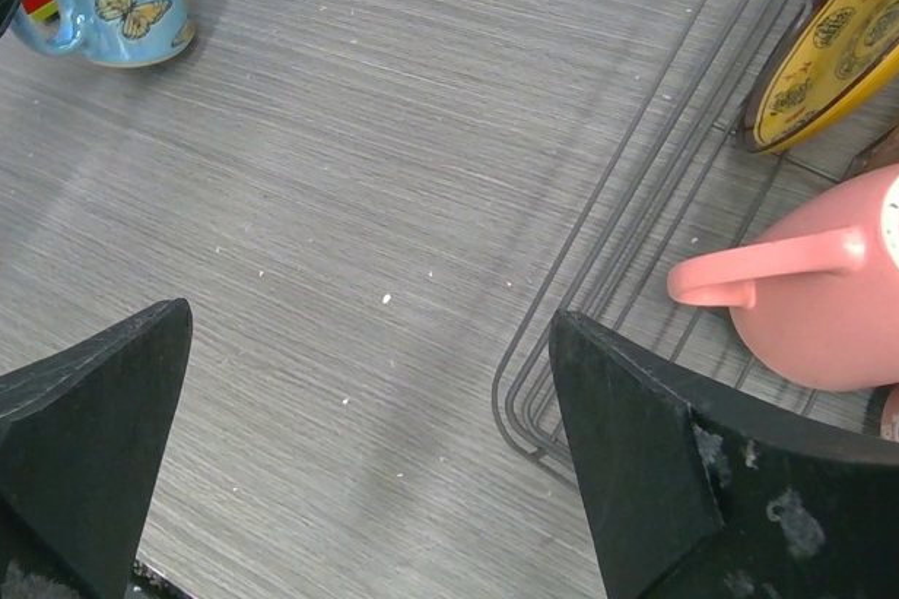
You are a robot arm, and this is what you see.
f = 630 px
Suppose the blue handle stays put and the pink mug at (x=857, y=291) is blown toward it. Would the pink mug drift to the right in the photo? Return JSON.

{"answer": "no"}

Towing the blue handle and the pink mug away from the lens together, is the pink mug the trailing one? Return JSON.

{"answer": "yes"}

If I tell someone to run a cable straight from the camera to one object, which needs less cable, the pink mug or the blue handle? Return JSON.

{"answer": "the pink mug"}

Which side edge of the image is the blue handle not nearer to than the pink mug, left or right? Return JSON.

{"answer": "right"}

In top-left-origin pixel coordinates, would checking whether the y of the pink mug is below the y of the blue handle numerically return true? Return JSON.

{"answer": "no"}

With image rows numbered from the top starting at zero, is the row number of the pink mug smaller than that of the blue handle? Return JSON.

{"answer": "no"}

